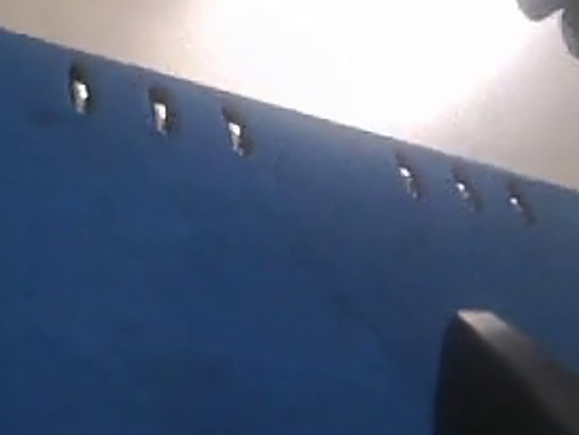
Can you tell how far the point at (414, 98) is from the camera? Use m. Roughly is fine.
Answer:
Around 0.34 m.
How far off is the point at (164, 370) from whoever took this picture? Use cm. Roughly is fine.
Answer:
Approximately 17 cm.
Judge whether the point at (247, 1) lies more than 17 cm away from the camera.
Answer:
Yep
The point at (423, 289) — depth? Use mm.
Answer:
Roughly 226 mm.
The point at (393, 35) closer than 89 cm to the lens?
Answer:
Yep
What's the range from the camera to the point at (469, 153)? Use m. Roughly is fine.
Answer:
Its depth is about 0.34 m.
